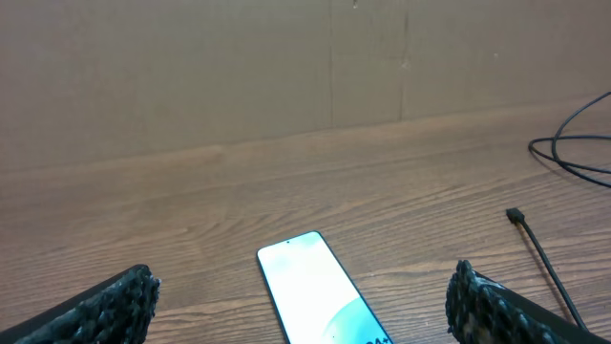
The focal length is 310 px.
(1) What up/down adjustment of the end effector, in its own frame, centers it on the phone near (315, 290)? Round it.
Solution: Down: 15 cm.
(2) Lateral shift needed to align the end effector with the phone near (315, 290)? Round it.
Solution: Right: 1 cm.
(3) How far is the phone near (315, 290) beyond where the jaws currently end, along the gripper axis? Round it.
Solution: Roughly 14 cm.
